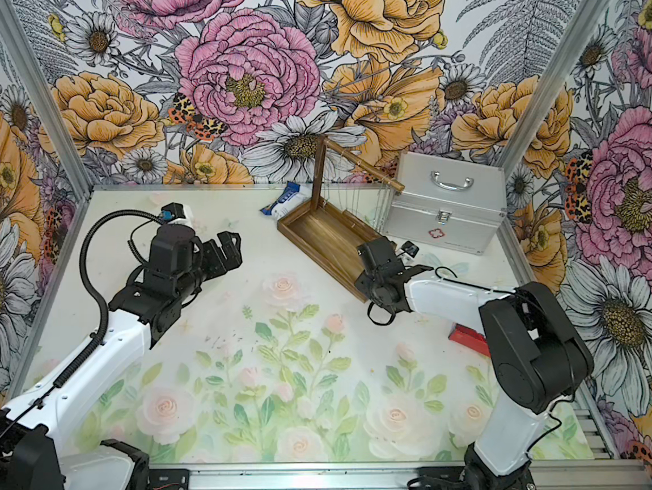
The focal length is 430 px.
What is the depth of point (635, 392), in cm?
80.3
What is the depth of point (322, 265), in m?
1.05
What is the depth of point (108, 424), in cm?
83.1
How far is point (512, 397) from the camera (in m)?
0.52
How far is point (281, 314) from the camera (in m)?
0.98
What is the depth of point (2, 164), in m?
0.90
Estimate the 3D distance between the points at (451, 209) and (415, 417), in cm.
46.4
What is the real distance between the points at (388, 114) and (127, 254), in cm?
73.1
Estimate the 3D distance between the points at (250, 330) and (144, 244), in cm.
37.1
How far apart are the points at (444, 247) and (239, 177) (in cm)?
59.3
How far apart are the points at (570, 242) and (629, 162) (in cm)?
23.0
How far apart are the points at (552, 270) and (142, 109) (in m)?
1.08
